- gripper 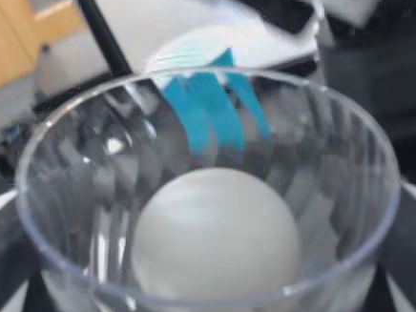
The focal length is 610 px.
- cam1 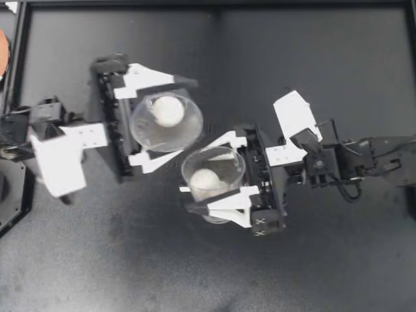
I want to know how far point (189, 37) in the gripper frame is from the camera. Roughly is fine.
Roughly 0.66m

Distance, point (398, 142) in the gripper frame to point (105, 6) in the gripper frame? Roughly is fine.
Roughly 0.44m

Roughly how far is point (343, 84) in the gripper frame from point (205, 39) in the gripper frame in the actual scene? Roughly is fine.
Roughly 0.17m

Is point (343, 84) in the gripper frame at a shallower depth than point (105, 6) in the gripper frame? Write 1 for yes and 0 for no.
1

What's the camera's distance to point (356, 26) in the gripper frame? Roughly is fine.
Roughly 0.53m

